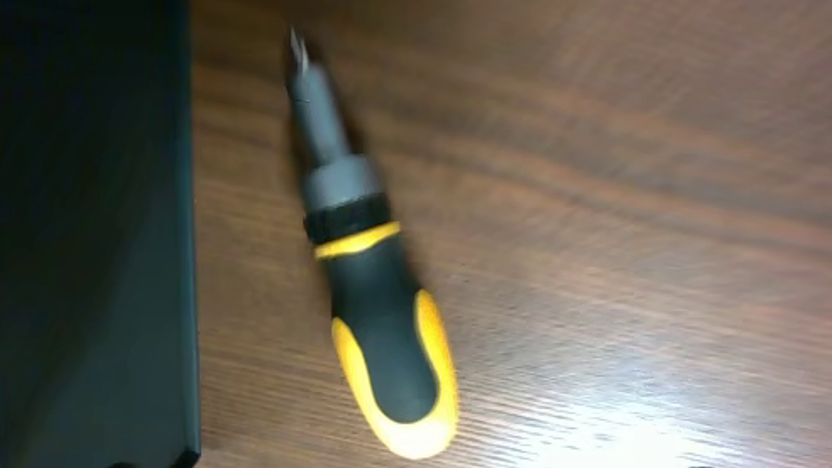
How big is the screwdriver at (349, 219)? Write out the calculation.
Actual size ~ 12.7 cm
Opposite edges: (289, 37), (429, 457)
Apparent size = sqrt((429 - 289)**2 + (457 - 37)**2) = 443 px
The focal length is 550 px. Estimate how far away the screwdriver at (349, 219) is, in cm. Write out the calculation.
Depth = focal length * actual size / apparent size = 550 * 12.7 / 443 = 15.8 cm
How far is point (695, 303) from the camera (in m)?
0.173
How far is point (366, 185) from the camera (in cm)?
14.6
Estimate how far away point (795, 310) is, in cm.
17.2
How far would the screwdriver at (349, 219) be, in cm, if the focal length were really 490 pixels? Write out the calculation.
Depth = focal length * actual size / apparent size = 490 * 12.7 / 443 = 14.0 cm
